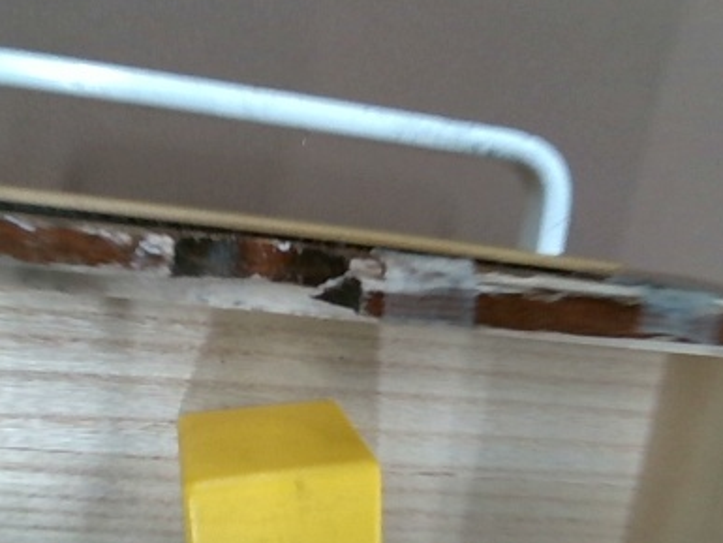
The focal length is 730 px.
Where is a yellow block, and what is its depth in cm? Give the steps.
Location: (276, 523)
Edges: (185, 535), (382, 519)
Size in the image = √((382 − 185)² + (535 − 519)²) = 198 px
True size ≈ 4.1 cm
Depth = focal length × true size / size in the image = 730 × 4.1 / 198 = 15.1 cm
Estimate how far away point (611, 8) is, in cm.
31.8
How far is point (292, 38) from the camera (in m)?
0.298
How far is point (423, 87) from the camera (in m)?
0.314
